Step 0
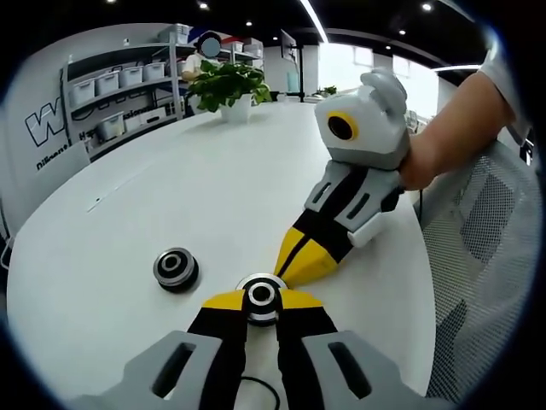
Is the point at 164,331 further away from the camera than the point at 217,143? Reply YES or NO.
NO
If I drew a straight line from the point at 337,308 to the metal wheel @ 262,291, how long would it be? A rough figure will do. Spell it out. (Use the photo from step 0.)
sixty-five millimetres
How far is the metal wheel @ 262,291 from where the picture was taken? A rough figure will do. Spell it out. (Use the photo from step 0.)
one hundred twenty-seven millimetres
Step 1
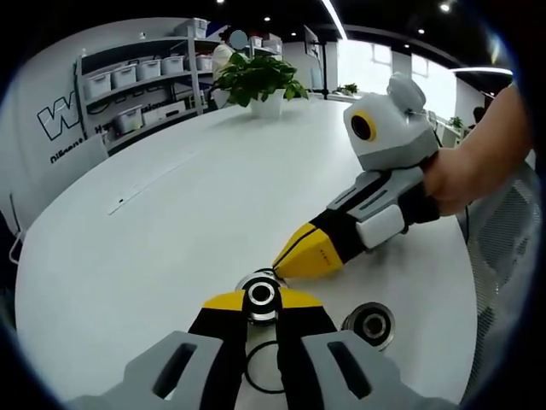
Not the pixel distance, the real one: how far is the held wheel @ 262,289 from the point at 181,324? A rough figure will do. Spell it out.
seventy-nine millimetres
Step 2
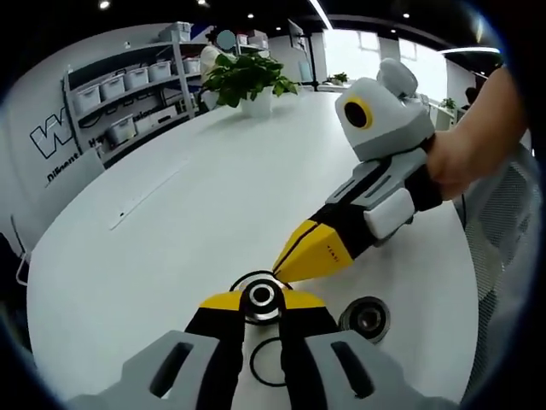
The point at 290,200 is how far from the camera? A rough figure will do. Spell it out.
two hundred forty-five millimetres
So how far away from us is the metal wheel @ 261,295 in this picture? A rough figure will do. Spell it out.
one hundred twenty-six millimetres
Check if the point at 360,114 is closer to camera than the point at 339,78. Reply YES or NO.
YES
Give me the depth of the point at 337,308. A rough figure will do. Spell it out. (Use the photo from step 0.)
one hundred twenty-six millimetres
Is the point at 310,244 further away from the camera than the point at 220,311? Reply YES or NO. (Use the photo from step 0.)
YES
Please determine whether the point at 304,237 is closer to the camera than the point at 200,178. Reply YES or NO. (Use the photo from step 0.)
YES
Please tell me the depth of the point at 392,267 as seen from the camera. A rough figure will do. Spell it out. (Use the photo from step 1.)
one hundred forty-six millimetres
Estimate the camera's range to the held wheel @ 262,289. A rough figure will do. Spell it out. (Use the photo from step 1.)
one hundred twenty-seven millimetres
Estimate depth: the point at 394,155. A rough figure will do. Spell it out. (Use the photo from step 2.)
one hundred ten millimetres
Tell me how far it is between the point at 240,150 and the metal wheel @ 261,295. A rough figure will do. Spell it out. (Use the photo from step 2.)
three hundred fifty-two millimetres
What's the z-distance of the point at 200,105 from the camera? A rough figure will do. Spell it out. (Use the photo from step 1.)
two thousand thirty millimetres
